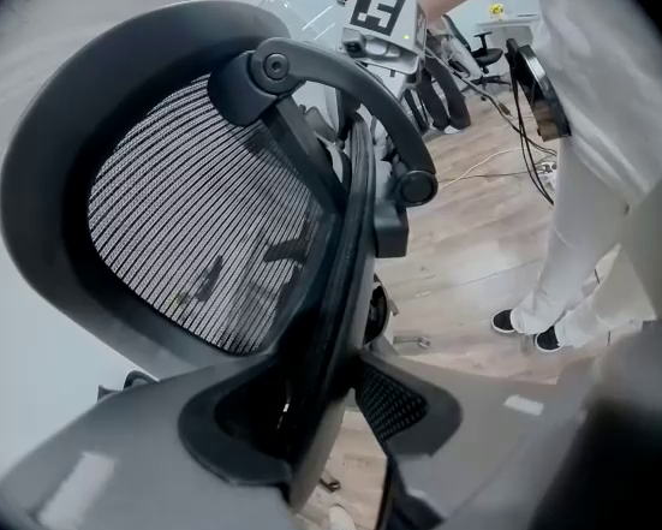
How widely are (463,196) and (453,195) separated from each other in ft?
0.260

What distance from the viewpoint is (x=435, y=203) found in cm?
123.9

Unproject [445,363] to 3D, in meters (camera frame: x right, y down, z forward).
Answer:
(0.560, 0.479, 0.742)

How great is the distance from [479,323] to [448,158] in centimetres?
141.8

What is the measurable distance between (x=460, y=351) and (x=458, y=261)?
49.9 centimetres

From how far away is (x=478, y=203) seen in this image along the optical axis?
38.59 inches

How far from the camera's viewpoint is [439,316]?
0.886 m

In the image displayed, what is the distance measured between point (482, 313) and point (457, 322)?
13.5 centimetres

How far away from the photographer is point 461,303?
32.55 inches

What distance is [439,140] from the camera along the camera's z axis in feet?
4.986

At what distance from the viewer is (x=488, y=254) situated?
82.6cm

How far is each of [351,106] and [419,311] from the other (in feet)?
3.430

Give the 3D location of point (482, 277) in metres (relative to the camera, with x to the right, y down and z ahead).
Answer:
(0.799, 0.063, 0.804)

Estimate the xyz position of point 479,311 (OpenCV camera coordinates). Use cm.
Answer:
(73.7, 23.0, 74.2)

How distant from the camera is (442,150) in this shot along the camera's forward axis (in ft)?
4.658

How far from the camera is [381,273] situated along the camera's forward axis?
4.285ft

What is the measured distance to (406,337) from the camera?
0.960 meters

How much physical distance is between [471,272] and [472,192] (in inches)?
24.09
